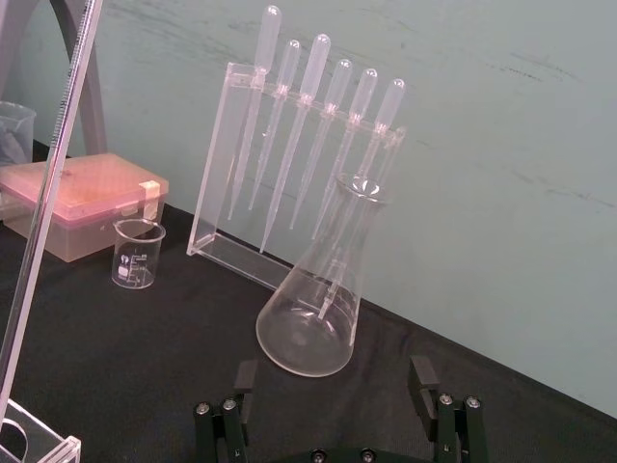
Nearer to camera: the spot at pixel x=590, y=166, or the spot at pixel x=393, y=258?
the spot at pixel x=590, y=166
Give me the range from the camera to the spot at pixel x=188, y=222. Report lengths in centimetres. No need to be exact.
about 44 centimetres
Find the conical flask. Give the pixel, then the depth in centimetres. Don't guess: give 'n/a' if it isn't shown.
x=310, y=318, 30 centimetres
